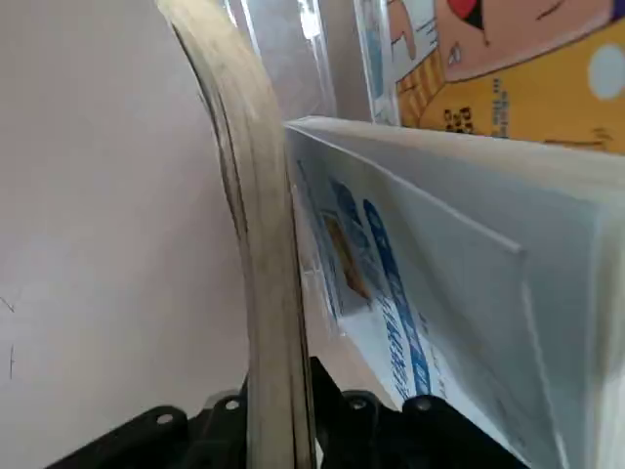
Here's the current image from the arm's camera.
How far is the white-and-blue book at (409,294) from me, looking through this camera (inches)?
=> 5.6 in
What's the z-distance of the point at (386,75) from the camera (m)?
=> 0.174 m
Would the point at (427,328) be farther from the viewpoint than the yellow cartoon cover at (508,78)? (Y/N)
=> Y
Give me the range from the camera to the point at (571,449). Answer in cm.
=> 8.4 cm
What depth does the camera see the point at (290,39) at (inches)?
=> 12.6 in
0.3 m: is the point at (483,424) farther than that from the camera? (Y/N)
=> N
